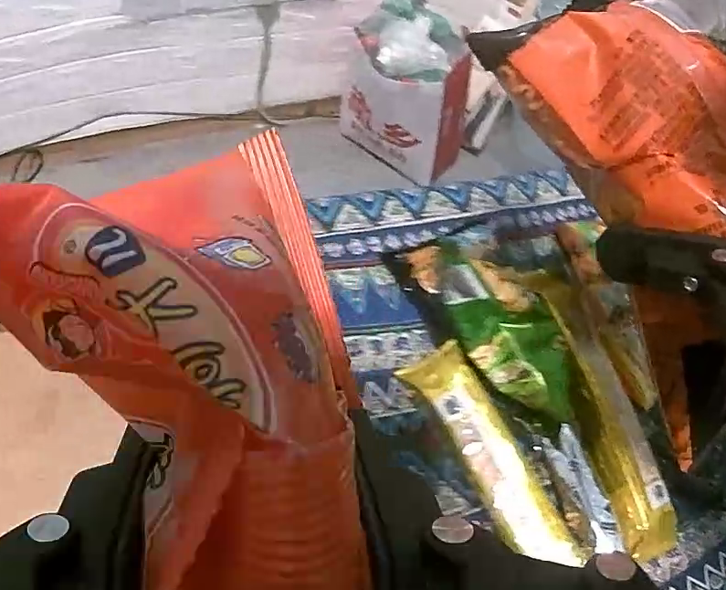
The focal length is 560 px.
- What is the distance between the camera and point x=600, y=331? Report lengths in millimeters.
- 378 mm
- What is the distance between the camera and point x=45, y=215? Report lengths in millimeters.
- 68 mm
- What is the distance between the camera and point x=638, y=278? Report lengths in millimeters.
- 158 mm
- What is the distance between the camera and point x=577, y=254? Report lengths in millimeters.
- 366 mm
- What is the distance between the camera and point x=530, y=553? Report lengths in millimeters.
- 277 mm
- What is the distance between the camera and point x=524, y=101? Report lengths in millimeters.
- 167 mm
